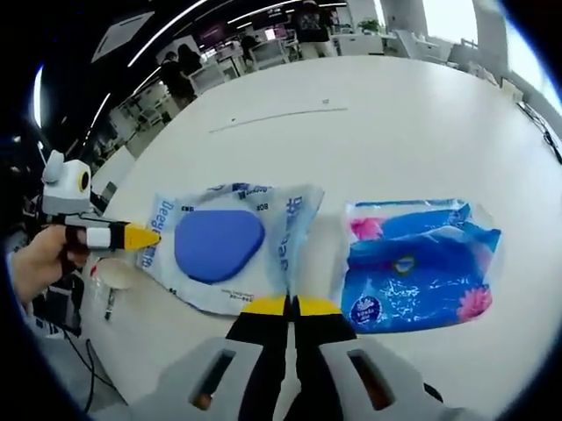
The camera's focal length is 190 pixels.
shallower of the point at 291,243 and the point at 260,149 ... point at 291,243
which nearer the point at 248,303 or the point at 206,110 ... point at 248,303
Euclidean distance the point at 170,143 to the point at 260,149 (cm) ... 37.4
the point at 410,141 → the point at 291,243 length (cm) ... 20.4
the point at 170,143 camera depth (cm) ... 43.7
